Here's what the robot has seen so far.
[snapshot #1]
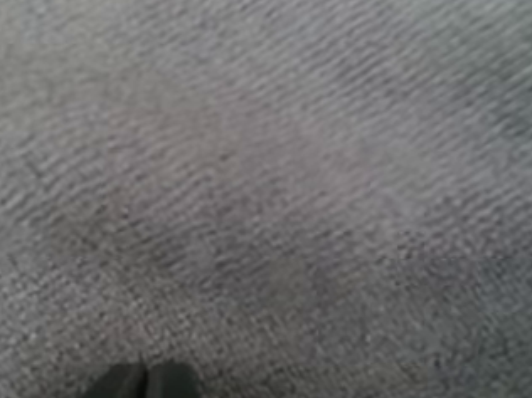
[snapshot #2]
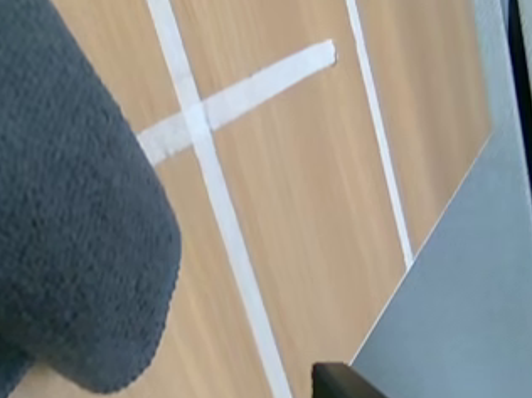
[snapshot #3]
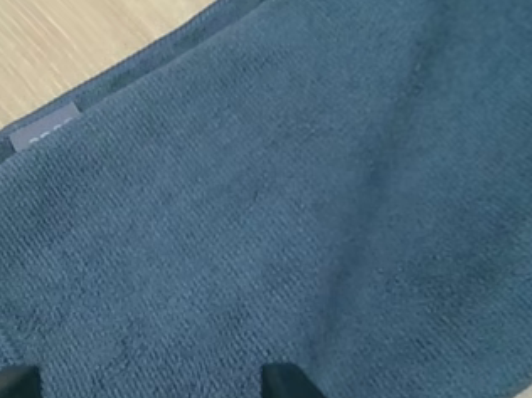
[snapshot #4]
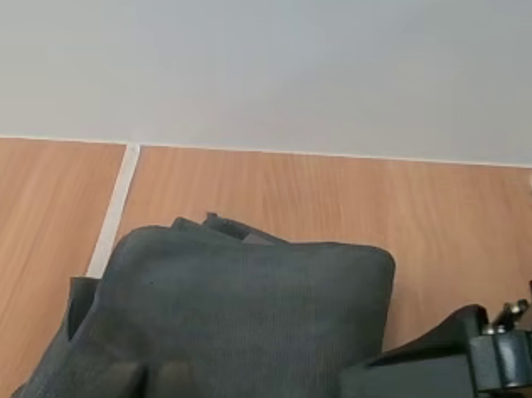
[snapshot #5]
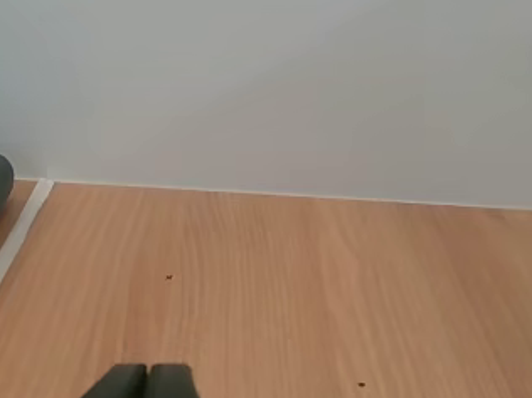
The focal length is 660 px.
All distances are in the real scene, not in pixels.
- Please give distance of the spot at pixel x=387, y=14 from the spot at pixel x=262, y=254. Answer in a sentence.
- The vector from the spot at pixel x=387, y=14 to the spot at pixel x=262, y=254 has a length of 6.9 inches.
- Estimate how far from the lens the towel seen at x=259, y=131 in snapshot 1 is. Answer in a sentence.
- Along the camera's viewing axis, the towel seen at x=259, y=131 in snapshot 1 is 6.4 inches out.
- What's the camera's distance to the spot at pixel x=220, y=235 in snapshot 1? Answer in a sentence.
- Seen from the camera, the spot at pixel x=220, y=235 in snapshot 1 lies at a depth of 6.2 inches.
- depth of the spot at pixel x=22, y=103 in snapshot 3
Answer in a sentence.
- In camera coordinates, the spot at pixel x=22, y=103 in snapshot 3 has a depth of 11.4 inches.
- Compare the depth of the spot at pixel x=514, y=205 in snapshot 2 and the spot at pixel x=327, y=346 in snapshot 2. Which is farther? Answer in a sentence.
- For the spot at pixel x=514, y=205 in snapshot 2 versus the spot at pixel x=327, y=346 in snapshot 2, the deeper object is the spot at pixel x=514, y=205 in snapshot 2.
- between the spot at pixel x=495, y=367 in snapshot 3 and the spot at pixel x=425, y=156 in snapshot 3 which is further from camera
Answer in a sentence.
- When the spot at pixel x=495, y=367 in snapshot 3 and the spot at pixel x=425, y=156 in snapshot 3 are compared by camera distance, the farther is the spot at pixel x=425, y=156 in snapshot 3.
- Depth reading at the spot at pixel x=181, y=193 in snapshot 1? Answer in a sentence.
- The range from the camera to the spot at pixel x=181, y=193 in snapshot 1 is 6.2 inches.
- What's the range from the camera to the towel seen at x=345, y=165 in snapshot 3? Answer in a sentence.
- The towel seen at x=345, y=165 in snapshot 3 sits 9.9 inches from the camera.
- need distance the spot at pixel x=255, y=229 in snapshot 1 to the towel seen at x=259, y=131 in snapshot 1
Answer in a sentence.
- From the spot at pixel x=255, y=229 in snapshot 1 to the towel seen at x=259, y=131 in snapshot 1 it is 1.0 inches.
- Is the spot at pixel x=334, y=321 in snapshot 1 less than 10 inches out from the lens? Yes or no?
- Yes.
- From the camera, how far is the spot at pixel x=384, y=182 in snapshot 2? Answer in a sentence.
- The spot at pixel x=384, y=182 in snapshot 2 lies at roughly 15.0 inches from the camera.
